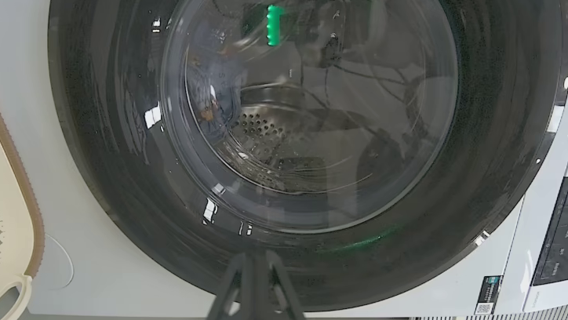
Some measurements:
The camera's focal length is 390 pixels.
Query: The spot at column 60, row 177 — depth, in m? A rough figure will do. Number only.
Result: 0.42
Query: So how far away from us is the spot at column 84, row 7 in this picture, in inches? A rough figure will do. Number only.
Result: 12
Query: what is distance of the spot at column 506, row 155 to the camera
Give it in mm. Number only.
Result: 341
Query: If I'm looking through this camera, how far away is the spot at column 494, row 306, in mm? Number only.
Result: 443
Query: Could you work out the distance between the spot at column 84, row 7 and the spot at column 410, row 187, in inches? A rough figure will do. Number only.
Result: 13
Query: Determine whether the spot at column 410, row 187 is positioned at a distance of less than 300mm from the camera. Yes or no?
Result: No.
